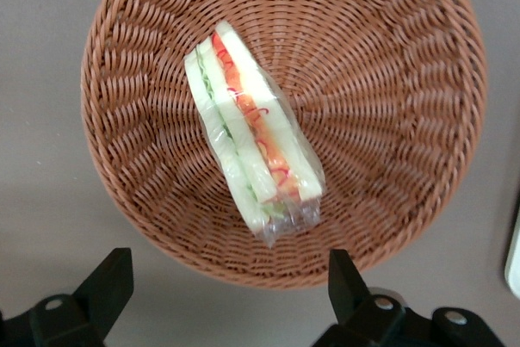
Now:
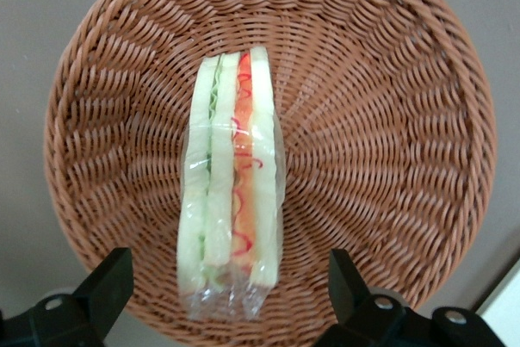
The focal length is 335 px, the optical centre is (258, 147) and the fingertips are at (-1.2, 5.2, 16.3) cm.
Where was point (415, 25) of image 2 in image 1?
out of view
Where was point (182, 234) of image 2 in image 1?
[233, 192]
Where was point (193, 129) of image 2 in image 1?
[203, 113]
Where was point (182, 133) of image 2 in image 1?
[201, 126]
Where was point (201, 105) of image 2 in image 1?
[200, 92]
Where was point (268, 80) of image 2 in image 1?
[241, 45]
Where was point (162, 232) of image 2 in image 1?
[230, 213]
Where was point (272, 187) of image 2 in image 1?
[284, 122]
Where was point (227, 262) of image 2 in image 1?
[276, 193]
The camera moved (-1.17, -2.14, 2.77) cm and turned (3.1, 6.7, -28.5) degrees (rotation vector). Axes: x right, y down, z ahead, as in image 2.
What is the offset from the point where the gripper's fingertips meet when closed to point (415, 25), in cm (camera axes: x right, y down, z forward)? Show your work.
In image 1: out of view, so can't triangulate
Estimated depth ≈ 20.1 cm
Right of the camera = (x − centre x) × depth / focal length = (415 − 258) × 20.1 / 335 = 9.4 cm
Down from the camera = (y − centre y) × depth / focal length = (25 − 147) × 20.1 / 335 = -7.3 cm
Offset = (right, down, depth) − fingertips = (9.4, -7.3, 20.1) − (-1.2, 5.2, 16.3) = (10.6, -12.5, 3.8) cm
Would the fingertips close on that exact spot? no
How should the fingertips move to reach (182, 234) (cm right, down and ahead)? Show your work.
In image 1: (233, 192)
Lens distortion: small
Without the rotation = (233, 192) rotated by (-3.1, -6.7, 28.5) degrees = (171, 183)
Parallax in y = 183 − 234 = -51 px
Pixels from centre = 183 − 147 = 36 px
Depth = (focal length × move down − pixels from centre × move ahead) / parallax = (335 × (-2.14) − 36 × 2.77) / (-51) = (-716.9 − 99.72) / (-51) = -816.62 / (-51) = 16.0 cm
Right of the camera = (x − centre x) × depth / focal length = (182 − 258) × 16.0 / 335 = -3.6 cm
Down from the camera = (y − centre y) × depth / focal length = (234 − 147) × 16.0 / 335 = 4.2 cm
Offset = (right, down, depth) − fingertips = (-3.6, 4.2, 16.0) − (-1.2, 5.2, 16.3) = (-2.4, -1.0, -0.3) cm
Would the fingertips close on that exact spot? maybe
